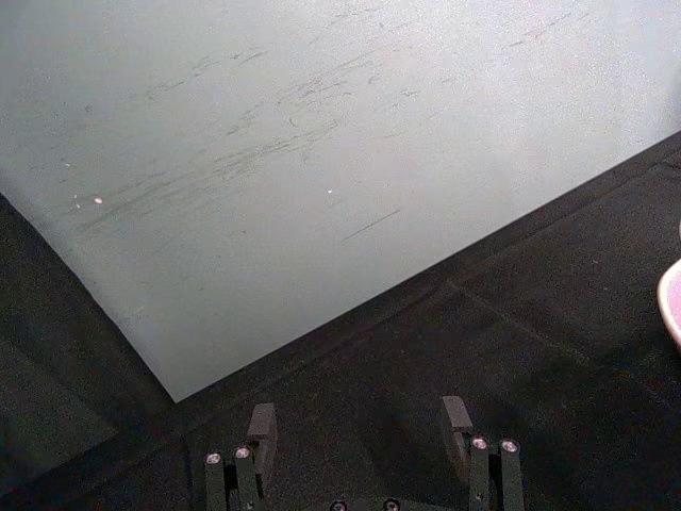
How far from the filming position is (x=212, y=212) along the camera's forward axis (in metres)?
0.649

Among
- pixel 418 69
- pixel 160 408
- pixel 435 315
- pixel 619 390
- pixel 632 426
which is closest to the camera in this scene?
pixel 632 426

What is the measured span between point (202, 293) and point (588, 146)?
0.819m

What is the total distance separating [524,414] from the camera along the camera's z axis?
0.849 feet

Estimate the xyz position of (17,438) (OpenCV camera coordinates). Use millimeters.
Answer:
(-383, 223, 491)

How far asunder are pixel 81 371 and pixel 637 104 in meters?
1.137

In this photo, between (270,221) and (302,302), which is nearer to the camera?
(270,221)

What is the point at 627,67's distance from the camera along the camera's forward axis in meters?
0.844

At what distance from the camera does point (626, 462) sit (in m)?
0.220

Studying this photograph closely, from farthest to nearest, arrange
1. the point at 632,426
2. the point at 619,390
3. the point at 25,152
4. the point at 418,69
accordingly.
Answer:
the point at 418,69 > the point at 25,152 > the point at 619,390 > the point at 632,426

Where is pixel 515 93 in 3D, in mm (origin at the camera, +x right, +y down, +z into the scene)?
(322, -289, 773)

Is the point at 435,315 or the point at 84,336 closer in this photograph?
the point at 435,315

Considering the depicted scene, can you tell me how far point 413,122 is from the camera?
721 mm

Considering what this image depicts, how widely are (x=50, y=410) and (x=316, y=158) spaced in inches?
19.97

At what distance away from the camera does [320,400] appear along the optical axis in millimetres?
332

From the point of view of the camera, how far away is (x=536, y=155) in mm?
831

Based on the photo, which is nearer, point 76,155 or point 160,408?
point 76,155

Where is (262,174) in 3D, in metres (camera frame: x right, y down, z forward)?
(-0.125, -0.118, 0.659)

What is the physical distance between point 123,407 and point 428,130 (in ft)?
2.140

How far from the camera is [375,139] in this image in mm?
706

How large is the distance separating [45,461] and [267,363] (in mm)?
341

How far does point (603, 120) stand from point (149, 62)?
2.827ft

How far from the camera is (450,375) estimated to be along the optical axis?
1.009 feet
